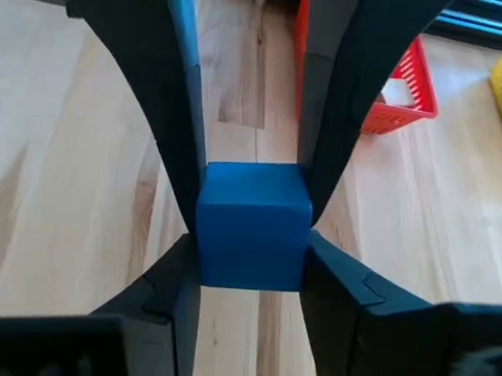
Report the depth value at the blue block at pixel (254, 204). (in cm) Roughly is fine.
approximately 9 centimeters
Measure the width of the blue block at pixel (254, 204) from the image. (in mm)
approximately 30 millimeters
